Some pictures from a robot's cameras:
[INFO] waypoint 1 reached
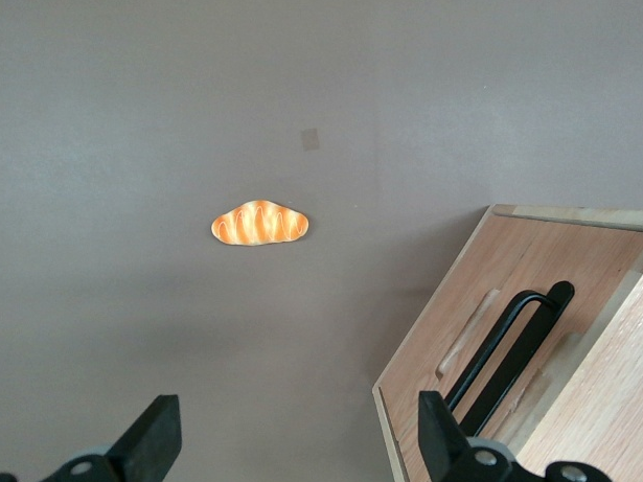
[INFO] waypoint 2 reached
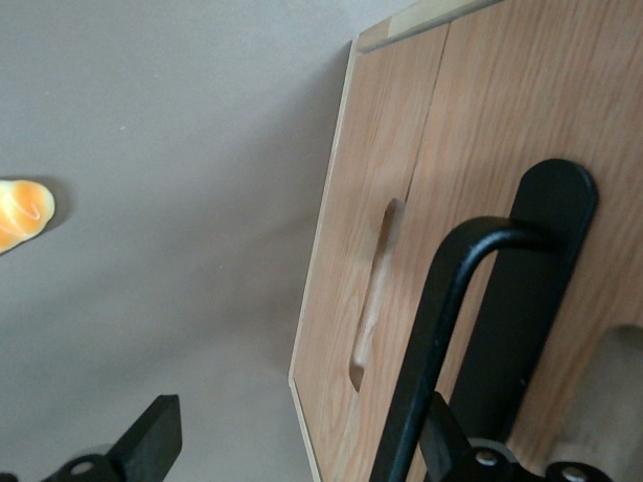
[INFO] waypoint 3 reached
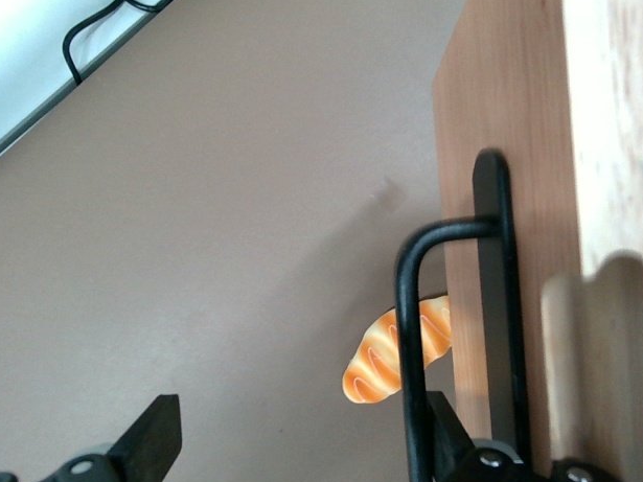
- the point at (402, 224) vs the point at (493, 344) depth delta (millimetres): 240
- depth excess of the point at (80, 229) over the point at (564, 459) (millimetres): 318
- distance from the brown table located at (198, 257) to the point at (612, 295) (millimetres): 363
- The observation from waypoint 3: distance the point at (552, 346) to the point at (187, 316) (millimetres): 361
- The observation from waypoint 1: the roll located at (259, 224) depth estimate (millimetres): 574
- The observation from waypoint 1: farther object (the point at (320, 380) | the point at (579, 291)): point at (320, 380)
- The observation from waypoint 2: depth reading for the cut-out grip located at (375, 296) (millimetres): 239
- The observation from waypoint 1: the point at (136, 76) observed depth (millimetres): 571
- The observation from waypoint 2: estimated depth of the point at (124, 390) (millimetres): 389
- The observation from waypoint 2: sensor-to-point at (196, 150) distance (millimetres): 334
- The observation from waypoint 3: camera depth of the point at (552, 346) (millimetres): 108
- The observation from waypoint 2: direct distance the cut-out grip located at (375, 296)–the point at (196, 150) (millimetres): 196
